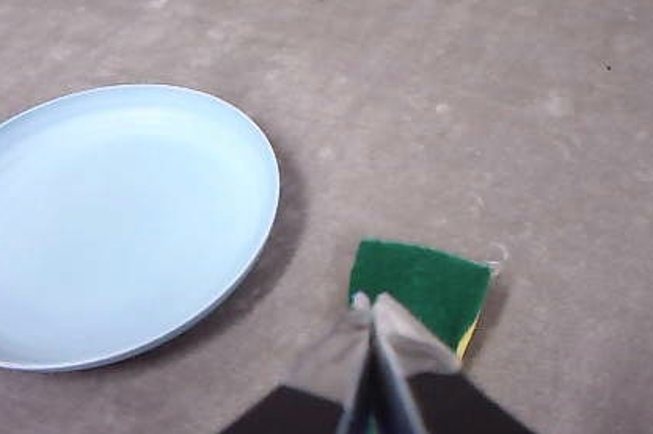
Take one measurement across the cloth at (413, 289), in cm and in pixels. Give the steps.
Real span ≈ 6.6 cm
Endpoints: (352, 267), (480, 313)
Span in the image = √((480 - 352)² + (313 - 267)²) = 136 px
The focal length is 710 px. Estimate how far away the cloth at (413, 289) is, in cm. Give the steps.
Distance = focal length · real span / span in the image = 710 · 6.6 / 136 = 34.5 cm
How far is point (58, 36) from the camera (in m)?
0.538
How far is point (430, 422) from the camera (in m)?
0.087
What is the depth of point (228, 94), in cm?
48.9
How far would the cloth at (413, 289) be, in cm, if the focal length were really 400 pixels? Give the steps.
Distance = focal length · real span / span in the image = 400 · 6.6 / 136 = 19.4 cm
